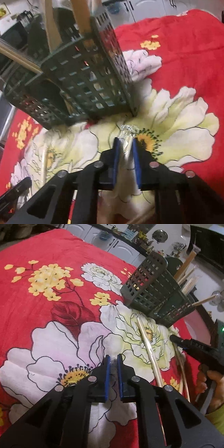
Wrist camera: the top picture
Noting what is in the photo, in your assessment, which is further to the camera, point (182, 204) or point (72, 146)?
point (72, 146)

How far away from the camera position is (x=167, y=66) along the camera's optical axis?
0.508ft

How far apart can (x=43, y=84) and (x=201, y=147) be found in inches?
7.05

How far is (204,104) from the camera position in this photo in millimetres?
101

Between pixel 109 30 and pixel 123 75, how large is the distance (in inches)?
2.07

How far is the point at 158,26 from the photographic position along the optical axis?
0.241 meters

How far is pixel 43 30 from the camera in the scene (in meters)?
0.119

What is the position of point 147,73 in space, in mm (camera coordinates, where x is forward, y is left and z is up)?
(165, -52, 58)

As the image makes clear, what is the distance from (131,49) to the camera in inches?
8.93

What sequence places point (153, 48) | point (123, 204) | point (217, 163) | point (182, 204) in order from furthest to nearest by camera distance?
point (153, 48) → point (123, 204) → point (217, 163) → point (182, 204)

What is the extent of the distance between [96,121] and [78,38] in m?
0.107

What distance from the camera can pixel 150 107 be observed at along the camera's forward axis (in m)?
0.133

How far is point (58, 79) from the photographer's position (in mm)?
107

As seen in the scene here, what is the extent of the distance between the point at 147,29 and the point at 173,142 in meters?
0.299

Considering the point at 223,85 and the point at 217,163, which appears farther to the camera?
the point at 223,85

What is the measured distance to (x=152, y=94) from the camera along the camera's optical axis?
0.462 feet

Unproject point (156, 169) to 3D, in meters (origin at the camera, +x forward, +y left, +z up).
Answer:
(0.071, -0.030, -0.040)

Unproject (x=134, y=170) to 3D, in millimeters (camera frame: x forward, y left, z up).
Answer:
(105, -20, -57)

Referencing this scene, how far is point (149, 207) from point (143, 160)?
0.165 ft

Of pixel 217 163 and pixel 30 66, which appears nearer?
pixel 217 163

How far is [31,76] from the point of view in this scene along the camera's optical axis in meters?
0.124

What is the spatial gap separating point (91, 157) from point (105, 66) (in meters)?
0.100

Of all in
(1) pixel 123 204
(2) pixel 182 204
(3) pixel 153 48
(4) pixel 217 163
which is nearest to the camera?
(2) pixel 182 204
